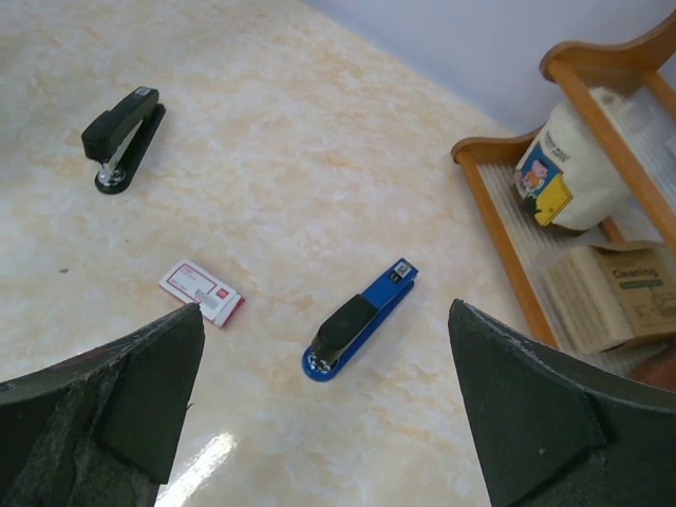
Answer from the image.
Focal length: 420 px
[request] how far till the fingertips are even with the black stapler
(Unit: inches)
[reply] 11.9 inches
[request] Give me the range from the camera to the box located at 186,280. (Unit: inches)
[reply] 16.2 inches
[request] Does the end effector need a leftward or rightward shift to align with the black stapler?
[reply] Left
